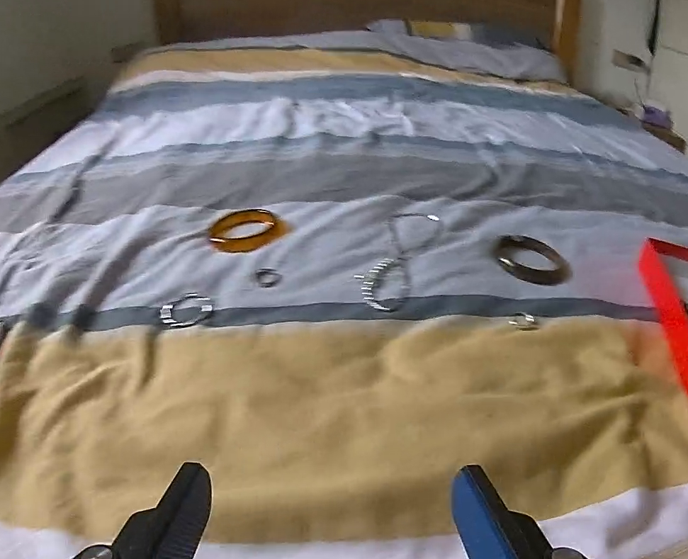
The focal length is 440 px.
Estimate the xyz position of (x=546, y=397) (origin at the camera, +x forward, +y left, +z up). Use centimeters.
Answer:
(26.6, -13.8, -7.5)

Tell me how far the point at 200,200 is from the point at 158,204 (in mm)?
55

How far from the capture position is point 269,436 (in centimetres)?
24.2

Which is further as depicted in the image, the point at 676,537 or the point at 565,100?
the point at 565,100

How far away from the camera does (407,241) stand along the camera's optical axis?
0.427 m

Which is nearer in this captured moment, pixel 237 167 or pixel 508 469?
pixel 508 469

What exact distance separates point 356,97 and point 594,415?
0.916 metres

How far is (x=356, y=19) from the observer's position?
163.2 cm

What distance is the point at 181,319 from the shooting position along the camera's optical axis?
1.099ft

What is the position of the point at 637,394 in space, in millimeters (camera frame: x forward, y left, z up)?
(266, -221, -76)

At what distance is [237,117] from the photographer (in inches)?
33.81

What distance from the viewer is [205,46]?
1434mm

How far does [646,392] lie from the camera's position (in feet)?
0.878

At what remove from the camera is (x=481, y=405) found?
0.253m

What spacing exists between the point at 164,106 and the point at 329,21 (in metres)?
0.966

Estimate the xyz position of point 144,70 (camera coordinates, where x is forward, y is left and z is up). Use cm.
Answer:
(130.8, 68.0, 77.0)

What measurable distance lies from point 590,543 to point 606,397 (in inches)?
4.84

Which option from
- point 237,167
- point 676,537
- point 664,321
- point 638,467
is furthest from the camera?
point 237,167

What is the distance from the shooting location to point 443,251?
1.352 ft

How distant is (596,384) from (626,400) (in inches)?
1.02

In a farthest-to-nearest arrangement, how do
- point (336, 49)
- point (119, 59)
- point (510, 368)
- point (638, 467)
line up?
1. point (119, 59)
2. point (336, 49)
3. point (510, 368)
4. point (638, 467)

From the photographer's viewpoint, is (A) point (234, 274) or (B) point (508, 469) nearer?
(B) point (508, 469)

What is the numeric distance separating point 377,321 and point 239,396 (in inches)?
4.73
